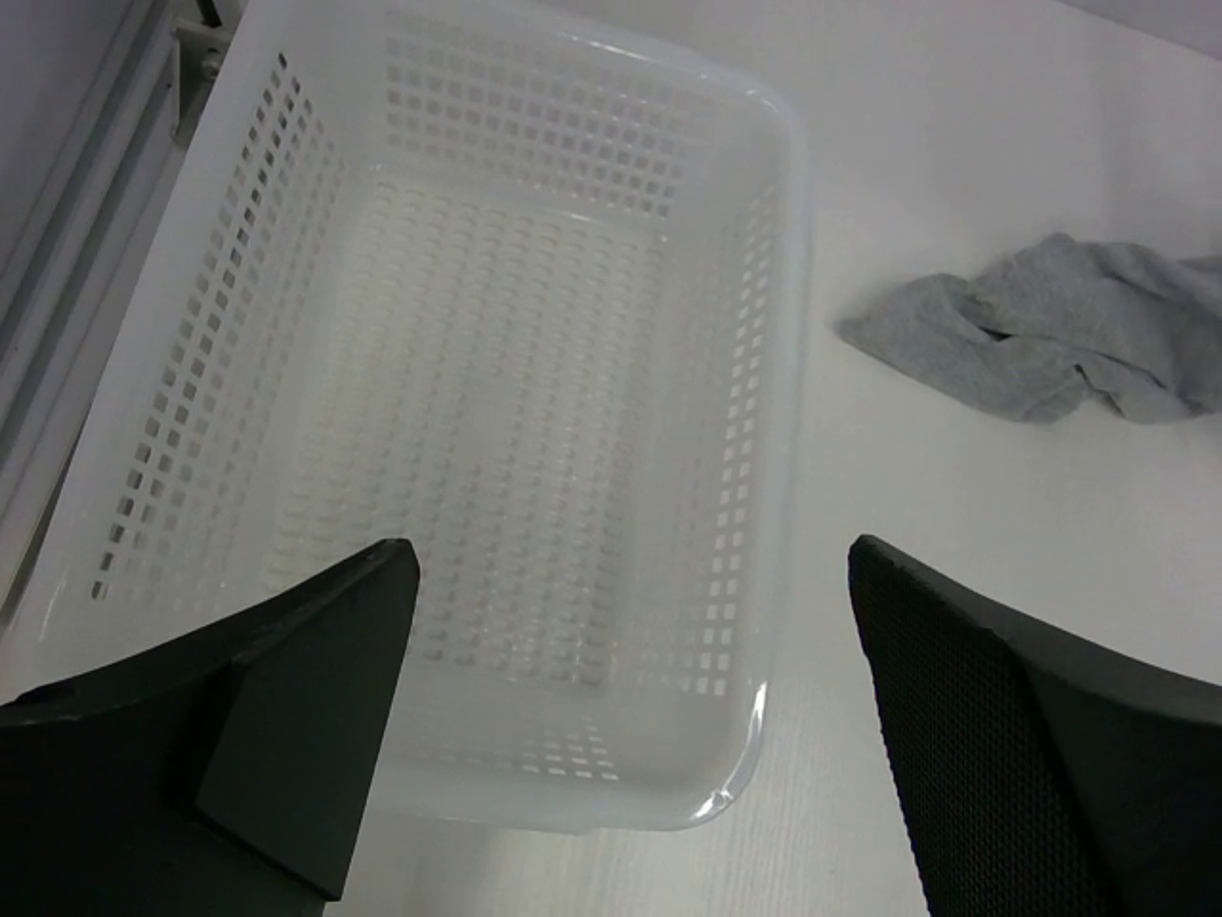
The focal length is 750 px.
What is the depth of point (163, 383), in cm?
28.7
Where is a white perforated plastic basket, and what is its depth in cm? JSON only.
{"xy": [468, 304], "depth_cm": 41.3}
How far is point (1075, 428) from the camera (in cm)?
48.3
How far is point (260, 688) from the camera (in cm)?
8.9
